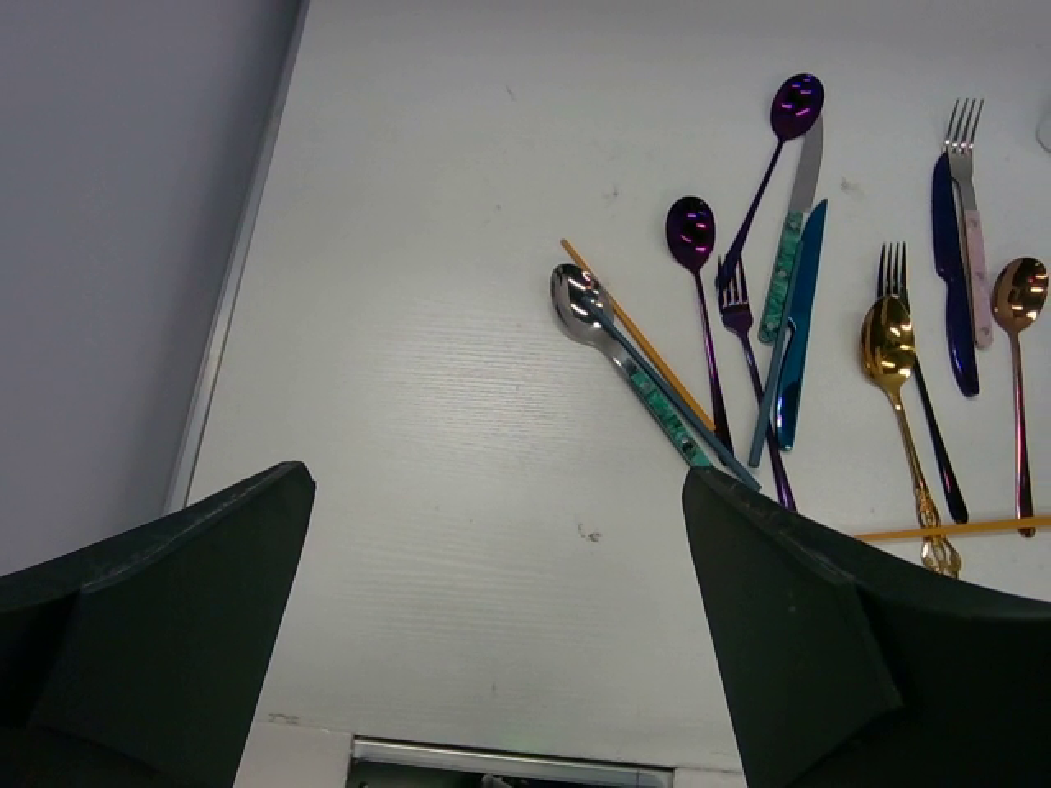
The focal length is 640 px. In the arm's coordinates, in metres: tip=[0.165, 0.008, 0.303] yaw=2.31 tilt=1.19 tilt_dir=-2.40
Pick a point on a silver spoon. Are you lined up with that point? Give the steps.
Silver spoon: at (575, 299)
Going straight down, the gripper lands at: (511, 563)
Error right in the picture ≈ 0.045 m
Error up in the picture ≈ 0.183 m
Picture right, in the arm's axes = (cos(yaw), sin(yaw)) = (cos(2.31), sin(2.31)) = (-0.674, 0.739)
Picture up, in the arm's axes = (-sin(yaw), cos(yaw)) = (-0.739, -0.674)
Move = error right × picture right + error up × picture up = 0.045 × (-0.674, 0.739) + 0.183 × (-0.739, -0.674) = (-0.166, -0.090) m
Goal = tip + move = (0.165, 0.008) + (-0.166, -0.090) = (-0.001, -0.082) m
Distance to move = √((-0.166)² + (-0.090)²) = 0.189 m
Lined up (within 0.02 m)? 0.189 ≥ 0.02, so no
